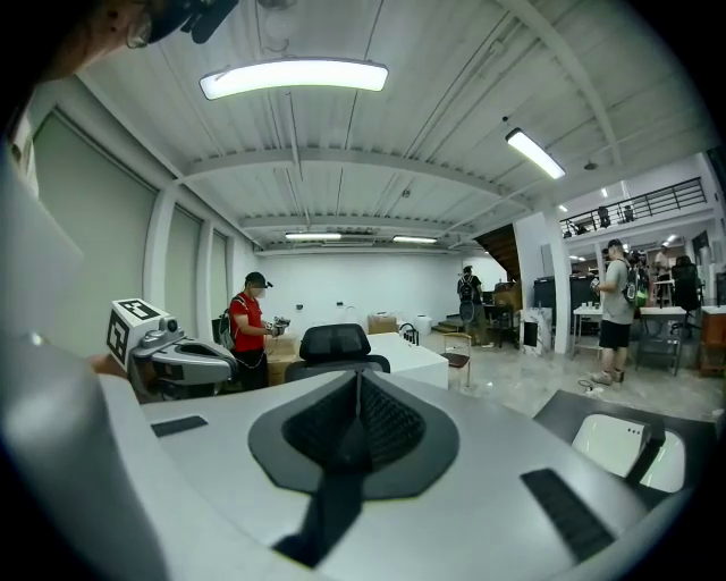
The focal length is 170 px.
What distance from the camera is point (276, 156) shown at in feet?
4.984

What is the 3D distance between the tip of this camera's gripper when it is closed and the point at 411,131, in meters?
2.205

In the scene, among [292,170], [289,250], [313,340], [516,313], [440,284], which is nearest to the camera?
[313,340]

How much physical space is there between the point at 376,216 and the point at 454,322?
12.784ft

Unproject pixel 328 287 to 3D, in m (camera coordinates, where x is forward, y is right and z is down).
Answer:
(4.723, -0.968, 0.036)

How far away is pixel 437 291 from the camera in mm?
5251

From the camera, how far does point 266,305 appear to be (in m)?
4.370

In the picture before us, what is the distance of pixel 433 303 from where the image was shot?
17.085 feet

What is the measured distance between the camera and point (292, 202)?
107.75 inches

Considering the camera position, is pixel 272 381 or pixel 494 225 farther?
pixel 494 225

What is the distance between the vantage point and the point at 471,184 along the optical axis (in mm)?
2018

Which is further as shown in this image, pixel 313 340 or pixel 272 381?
pixel 272 381

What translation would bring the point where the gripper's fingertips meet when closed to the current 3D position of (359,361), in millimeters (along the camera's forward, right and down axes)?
(728, -14, 331)

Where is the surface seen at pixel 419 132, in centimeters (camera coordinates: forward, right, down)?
(141.9, 60.1, -165.5)

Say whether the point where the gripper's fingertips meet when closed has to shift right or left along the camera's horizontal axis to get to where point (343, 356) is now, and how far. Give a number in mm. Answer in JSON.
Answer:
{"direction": "left", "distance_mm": 96}

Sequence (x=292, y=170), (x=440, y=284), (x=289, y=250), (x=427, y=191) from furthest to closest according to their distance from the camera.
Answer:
(x=440, y=284), (x=289, y=250), (x=427, y=191), (x=292, y=170)

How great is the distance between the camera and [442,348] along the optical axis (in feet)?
11.164

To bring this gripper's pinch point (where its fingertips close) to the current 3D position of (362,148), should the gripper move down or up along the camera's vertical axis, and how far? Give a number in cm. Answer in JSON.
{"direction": "up", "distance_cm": 166.4}

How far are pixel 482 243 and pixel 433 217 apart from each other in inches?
75.78

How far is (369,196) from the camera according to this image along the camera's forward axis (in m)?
2.774

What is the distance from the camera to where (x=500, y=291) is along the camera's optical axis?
132.49 inches

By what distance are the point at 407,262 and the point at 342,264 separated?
1.995 meters

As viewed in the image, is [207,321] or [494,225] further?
[494,225]

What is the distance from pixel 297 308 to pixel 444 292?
4534 mm

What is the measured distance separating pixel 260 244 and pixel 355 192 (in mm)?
2969

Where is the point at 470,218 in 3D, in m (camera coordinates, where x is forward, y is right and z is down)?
(3.160, 2.276, -1.445)

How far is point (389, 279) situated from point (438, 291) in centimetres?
169.9
